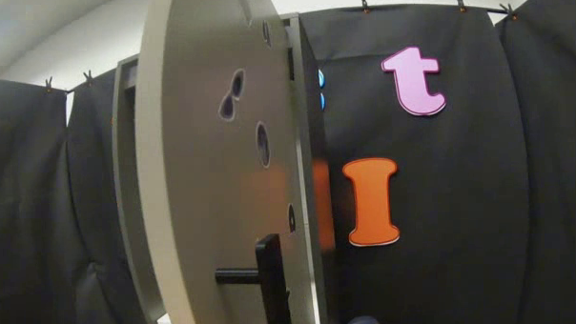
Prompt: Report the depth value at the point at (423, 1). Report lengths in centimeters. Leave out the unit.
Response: 95.1

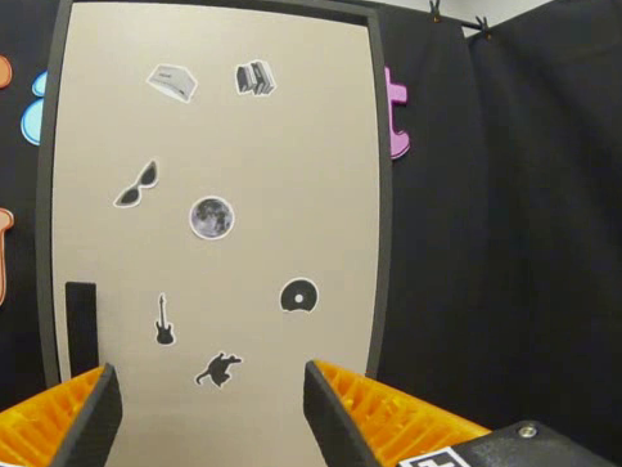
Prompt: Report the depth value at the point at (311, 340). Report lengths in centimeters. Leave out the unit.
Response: 42.3

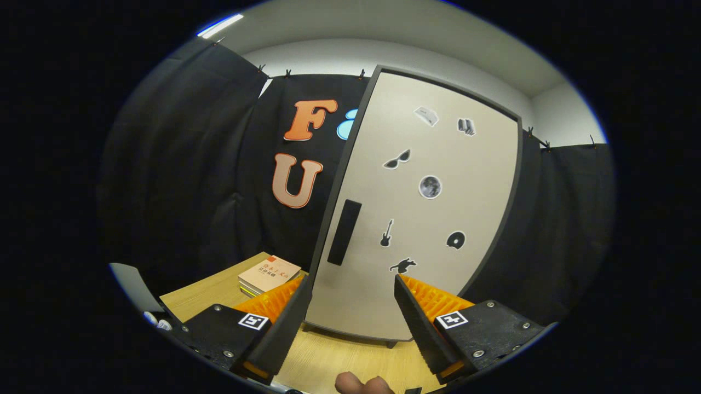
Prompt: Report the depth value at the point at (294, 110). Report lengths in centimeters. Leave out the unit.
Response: 80.4

